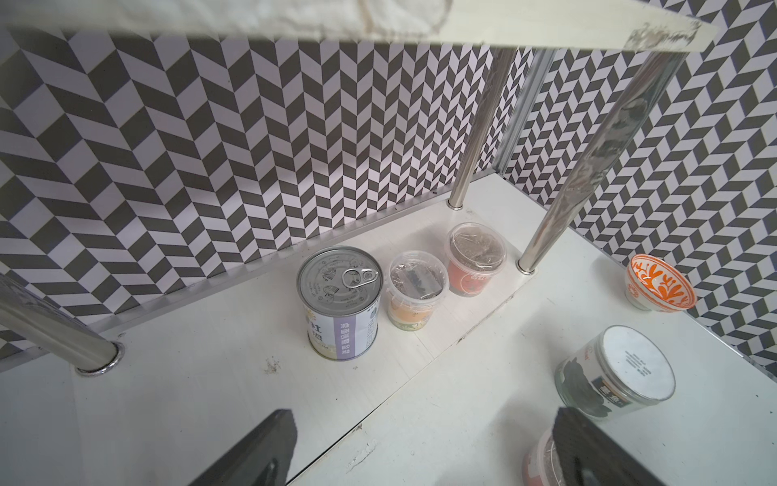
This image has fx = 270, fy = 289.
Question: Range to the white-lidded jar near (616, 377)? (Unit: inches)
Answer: ~11.7 inches

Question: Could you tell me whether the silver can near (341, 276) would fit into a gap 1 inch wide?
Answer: no

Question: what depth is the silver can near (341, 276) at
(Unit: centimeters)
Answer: ~24.5 centimeters

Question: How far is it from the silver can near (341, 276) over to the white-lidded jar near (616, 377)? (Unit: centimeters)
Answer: ~31.0 centimeters

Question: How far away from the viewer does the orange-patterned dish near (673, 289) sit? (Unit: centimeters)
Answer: ~49.8 centimeters

